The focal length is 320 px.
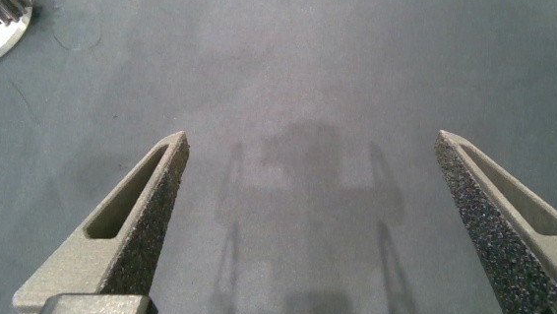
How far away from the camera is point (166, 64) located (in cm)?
27.8

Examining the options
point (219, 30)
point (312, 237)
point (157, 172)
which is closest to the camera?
point (157, 172)

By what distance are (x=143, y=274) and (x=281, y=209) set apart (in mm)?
147

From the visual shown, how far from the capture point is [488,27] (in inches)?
11.01

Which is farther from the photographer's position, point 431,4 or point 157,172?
point 431,4

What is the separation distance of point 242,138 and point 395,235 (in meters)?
0.131

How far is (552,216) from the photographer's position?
0.081 m

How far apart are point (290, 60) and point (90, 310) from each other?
0.245 metres

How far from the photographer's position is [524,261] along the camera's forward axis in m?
0.076

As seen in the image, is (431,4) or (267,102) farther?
(431,4)

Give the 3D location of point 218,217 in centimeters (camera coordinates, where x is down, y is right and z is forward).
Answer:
(4.2, -4.2, 22.5)

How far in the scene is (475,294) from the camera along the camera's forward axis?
7.84 inches

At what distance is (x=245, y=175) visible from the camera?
9.29 inches

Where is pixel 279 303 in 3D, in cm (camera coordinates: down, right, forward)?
(9.3, 0.1, 20.2)

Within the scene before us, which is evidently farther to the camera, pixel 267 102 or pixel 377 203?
pixel 267 102

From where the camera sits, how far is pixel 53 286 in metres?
0.067

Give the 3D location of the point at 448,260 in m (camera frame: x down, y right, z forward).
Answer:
(0.068, 0.112, 0.208)

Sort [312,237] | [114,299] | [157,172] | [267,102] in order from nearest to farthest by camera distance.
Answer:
[114,299] < [157,172] < [312,237] < [267,102]

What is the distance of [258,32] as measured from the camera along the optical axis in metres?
0.287

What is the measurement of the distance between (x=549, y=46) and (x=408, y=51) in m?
0.121

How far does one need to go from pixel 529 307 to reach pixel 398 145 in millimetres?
175

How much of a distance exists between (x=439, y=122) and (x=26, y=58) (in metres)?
0.361

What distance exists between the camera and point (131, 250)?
7.8 cm
